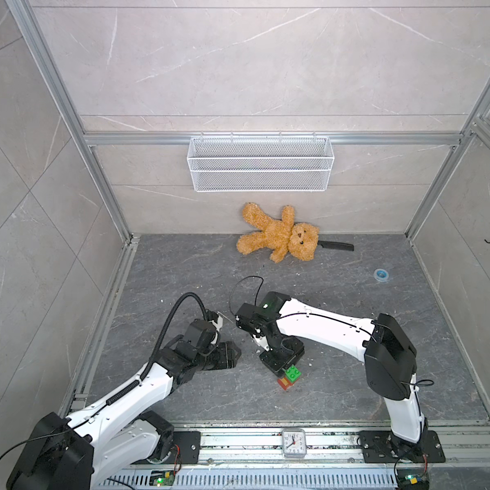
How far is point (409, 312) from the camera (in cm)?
101.0
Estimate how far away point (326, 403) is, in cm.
82.4
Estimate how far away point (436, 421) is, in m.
0.810
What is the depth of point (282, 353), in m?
0.703
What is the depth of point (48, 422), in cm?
42.9
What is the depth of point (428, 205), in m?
1.122
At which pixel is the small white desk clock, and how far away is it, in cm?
(294, 444), 74.5 cm
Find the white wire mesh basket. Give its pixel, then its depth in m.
(312, 165), 0.907 m
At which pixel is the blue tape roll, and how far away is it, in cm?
(380, 275), 110.1 cm
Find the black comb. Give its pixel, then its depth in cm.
(348, 246), 119.9 cm
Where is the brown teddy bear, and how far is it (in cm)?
(284, 238), 113.6 cm
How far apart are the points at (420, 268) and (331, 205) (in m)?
0.446
